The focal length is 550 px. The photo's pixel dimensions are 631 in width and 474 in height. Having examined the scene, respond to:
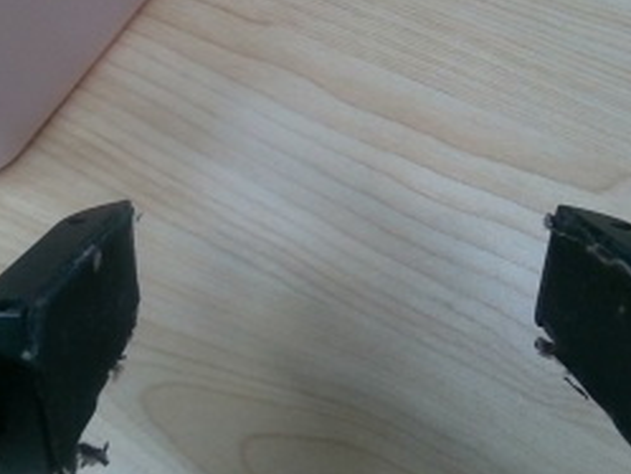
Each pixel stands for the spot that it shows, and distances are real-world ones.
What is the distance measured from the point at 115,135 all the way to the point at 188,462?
0.102 metres

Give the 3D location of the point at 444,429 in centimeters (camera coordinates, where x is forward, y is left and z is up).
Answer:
(15.2, -3.4, -5.1)

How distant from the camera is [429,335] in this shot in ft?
0.527

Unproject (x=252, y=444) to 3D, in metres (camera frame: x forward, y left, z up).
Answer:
(0.146, 0.017, -0.054)

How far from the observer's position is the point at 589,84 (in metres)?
0.198

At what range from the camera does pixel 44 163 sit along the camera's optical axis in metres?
0.170

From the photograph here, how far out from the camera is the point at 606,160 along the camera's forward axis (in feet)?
0.614

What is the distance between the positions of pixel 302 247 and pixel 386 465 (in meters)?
0.064

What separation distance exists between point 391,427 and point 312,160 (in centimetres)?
8.3

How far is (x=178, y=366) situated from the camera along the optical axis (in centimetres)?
15.2

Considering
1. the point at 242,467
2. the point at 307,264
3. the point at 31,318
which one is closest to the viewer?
the point at 31,318

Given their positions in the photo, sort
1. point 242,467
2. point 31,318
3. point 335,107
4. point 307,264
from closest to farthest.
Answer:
1. point 31,318
2. point 242,467
3. point 307,264
4. point 335,107

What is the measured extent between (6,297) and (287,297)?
10.1cm

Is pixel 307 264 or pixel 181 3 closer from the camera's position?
pixel 307 264

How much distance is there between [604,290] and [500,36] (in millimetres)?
146

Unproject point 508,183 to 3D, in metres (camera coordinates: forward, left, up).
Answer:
(0.181, -0.062, 0.017)

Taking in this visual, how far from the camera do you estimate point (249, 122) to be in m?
0.181

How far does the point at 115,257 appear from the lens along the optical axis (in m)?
0.087

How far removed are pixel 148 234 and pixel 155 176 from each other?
0.020 m

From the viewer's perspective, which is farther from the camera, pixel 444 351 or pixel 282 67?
pixel 282 67

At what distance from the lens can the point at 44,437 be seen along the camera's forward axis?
6.8cm

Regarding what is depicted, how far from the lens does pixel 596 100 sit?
0.643 ft
